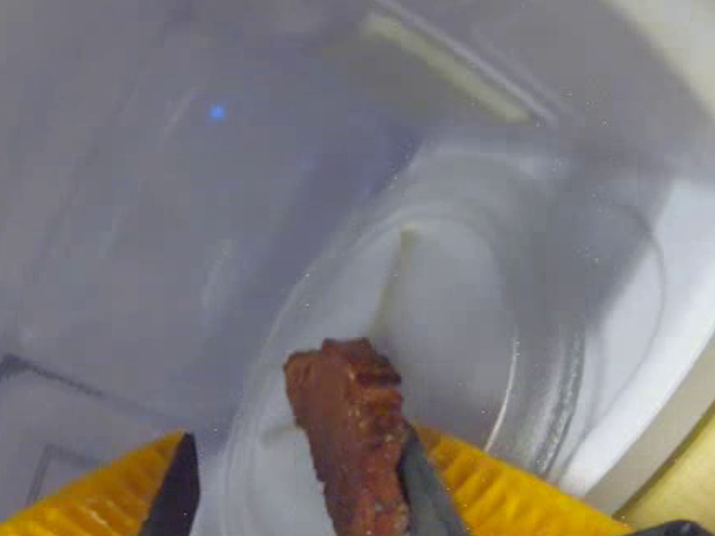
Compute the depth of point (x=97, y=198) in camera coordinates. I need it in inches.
About 12.2 inches

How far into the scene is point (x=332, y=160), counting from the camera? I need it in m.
About 0.349 metres

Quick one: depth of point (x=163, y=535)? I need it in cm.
About 9.2 centimetres

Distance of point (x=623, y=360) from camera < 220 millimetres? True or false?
True

